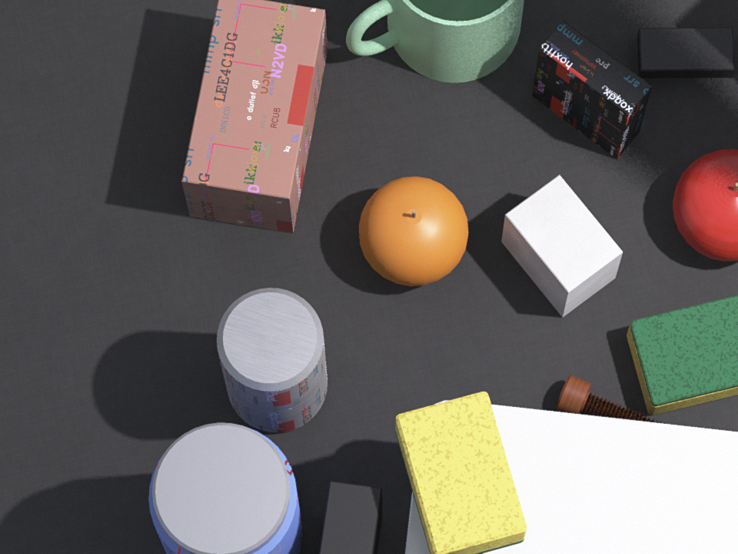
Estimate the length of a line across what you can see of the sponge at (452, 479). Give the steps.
Physical size ≈ 6.0 cm
Edge pixels: (413, 491), (508, 464)
Size in the image = √((508 − 413)² + (491 − 464)²) = 99 px
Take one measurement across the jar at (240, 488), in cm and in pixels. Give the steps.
Physical size ≈ 8.9 cm
Edge pixels: (149, 488), (296, 488)
Size in the image = 296 − 149 = 147 px
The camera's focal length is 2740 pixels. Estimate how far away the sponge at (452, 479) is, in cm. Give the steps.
Depth = focal length × physical size / size in the image = 2740 × 6.0 / 99 = 166.1 cm
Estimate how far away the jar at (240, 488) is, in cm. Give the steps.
Depth = focal length × physical size / size in the image = 2740 × 8.9 / 147 = 165.9 cm
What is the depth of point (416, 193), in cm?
177.4
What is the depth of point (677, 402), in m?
1.78
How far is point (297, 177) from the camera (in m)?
1.79
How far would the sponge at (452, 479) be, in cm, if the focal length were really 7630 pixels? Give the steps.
Depth = focal length × physical size / size in the image = 7630 × 6.0 / 99 = 462.4 cm
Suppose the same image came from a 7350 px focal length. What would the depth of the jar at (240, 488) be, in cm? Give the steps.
Depth = focal length × physical size / size in the image = 7350 × 8.9 / 147 = 445.0 cm
